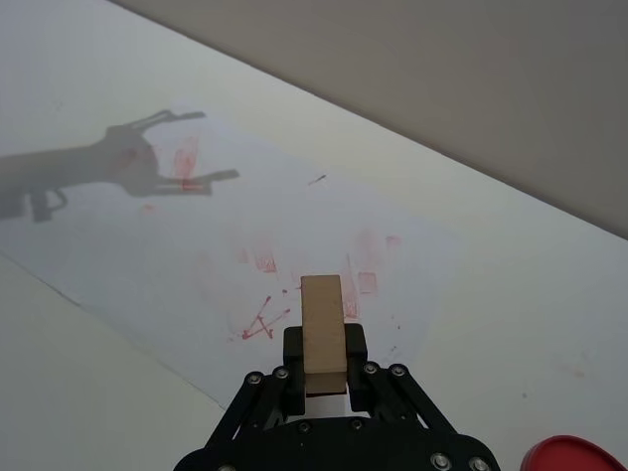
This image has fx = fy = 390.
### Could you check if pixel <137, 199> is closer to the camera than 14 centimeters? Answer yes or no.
No

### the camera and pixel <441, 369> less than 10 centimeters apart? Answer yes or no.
No

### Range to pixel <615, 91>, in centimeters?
28.0 centimeters

